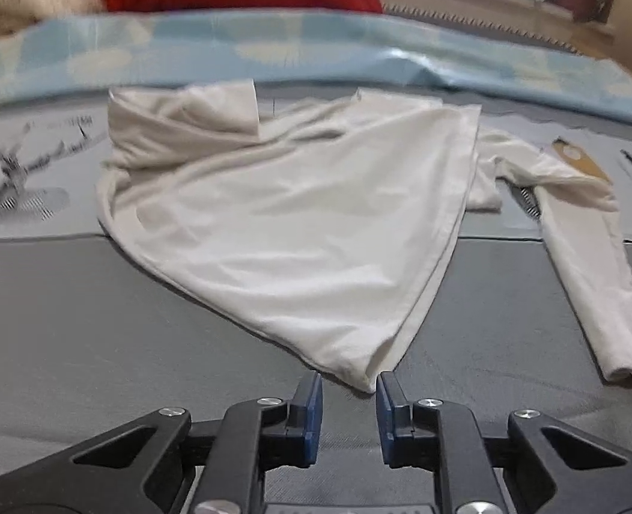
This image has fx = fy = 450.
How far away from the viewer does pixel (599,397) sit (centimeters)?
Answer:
It's roughly 28.6 centimeters from the lens.
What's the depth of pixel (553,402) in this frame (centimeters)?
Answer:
It's about 28.2 centimeters away.
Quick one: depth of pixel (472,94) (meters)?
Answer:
It's 0.686 meters away.
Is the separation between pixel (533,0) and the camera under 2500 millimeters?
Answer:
Yes.
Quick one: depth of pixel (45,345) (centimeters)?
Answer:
It's 29.1 centimeters away.
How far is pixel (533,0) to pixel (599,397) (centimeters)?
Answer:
roughly 143.8 centimeters
